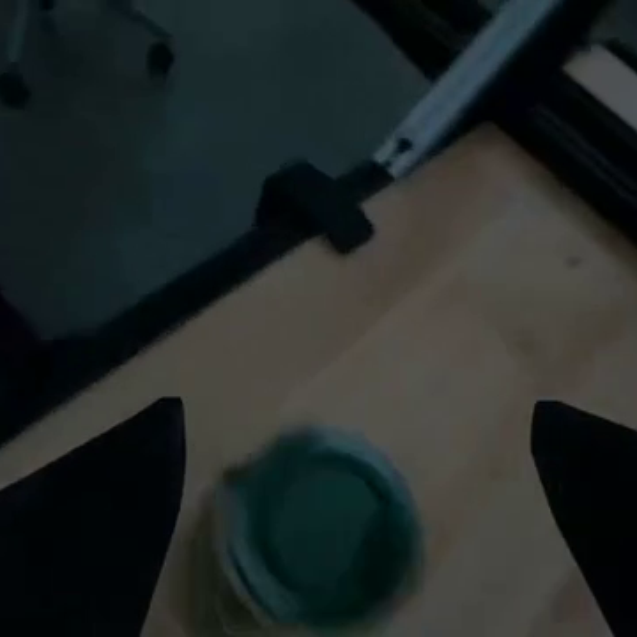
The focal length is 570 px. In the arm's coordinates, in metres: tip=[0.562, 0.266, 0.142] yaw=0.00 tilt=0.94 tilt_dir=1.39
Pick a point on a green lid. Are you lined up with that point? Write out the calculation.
Green lid: pixel (317, 529)
Where the gripper would land if it went straight down: (324, 466)
Offset right in the picture ≈ -0.002 m
Offset up in the picture ≈ -0.015 m
Picture right, in the arm's axes = (cos(yaw), sin(yaw)) = (cos(0.00), sin(0.00)) = (1.000, 0.000)
Picture up, in the arm's axes = (-sin(yaw), cos(yaw)) = (0.000, 1.000)
Move = offset right × picture right + offset up × picture up = -0.002 × (1.000, 0.000) + (-0.015) × (0.000, 1.000) = (-0.002, -0.015) m
New position = tip + move = (0.562, 0.266) + (-0.002, -0.015) = (0.560, 0.251) m
Length of the move = √((-0.002)² + (-0.015)²) = 0.015 m
Lined up (within 0.02 m)? 0.015 < 0.02, so yes
